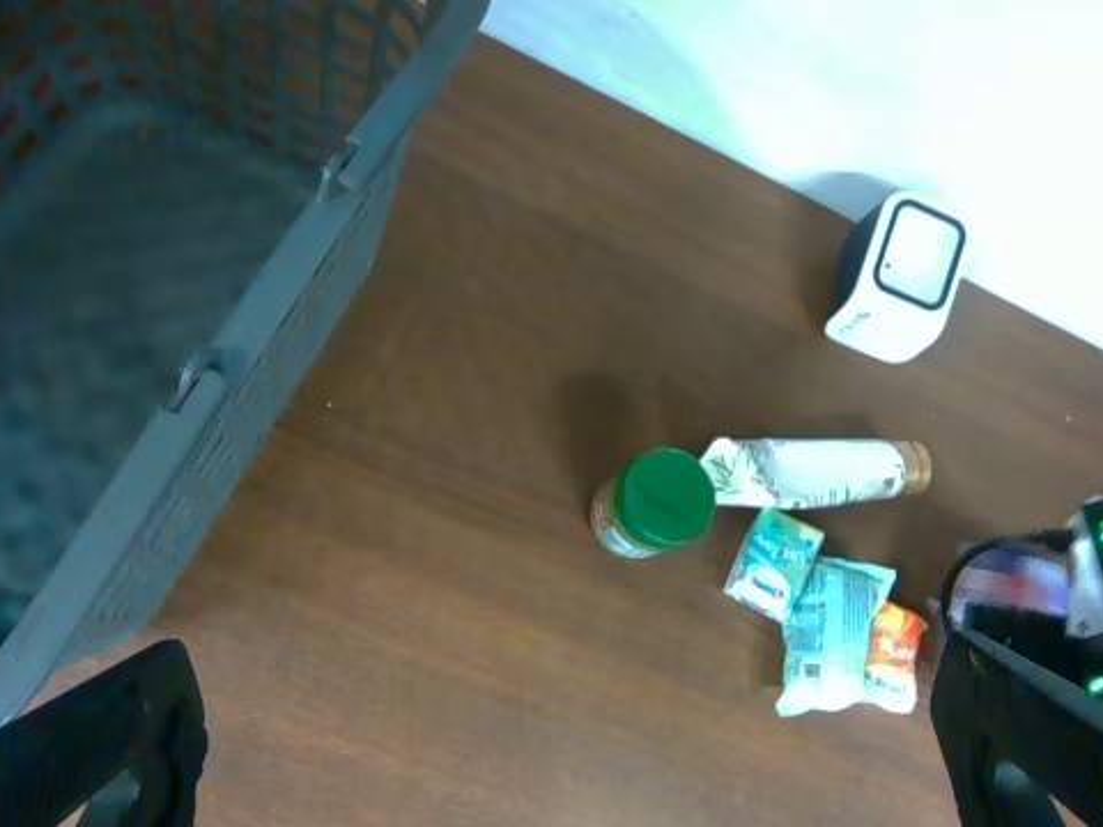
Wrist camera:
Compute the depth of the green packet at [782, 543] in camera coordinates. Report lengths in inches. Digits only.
22.7
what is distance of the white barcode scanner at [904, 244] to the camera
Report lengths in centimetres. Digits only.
64.3
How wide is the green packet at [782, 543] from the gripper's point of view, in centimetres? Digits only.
5.3
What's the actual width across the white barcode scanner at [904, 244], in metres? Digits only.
0.098
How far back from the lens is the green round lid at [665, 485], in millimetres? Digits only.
505
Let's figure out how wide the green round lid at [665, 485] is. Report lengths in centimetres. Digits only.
6.8
